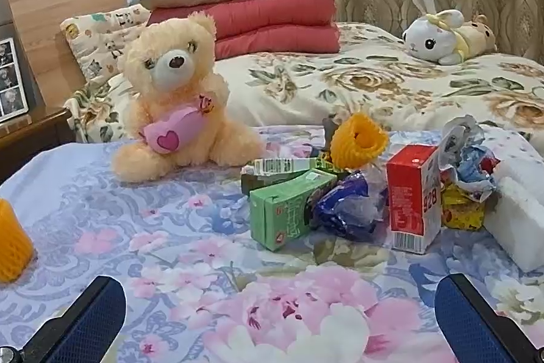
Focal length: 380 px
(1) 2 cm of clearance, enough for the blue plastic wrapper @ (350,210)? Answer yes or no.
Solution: no
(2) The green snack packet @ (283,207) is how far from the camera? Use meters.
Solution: 0.32 m
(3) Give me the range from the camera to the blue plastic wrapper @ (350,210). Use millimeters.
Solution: 319 mm
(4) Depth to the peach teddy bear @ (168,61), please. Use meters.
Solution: 0.43 m
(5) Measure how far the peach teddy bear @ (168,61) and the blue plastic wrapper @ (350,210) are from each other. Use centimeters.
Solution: 28 cm
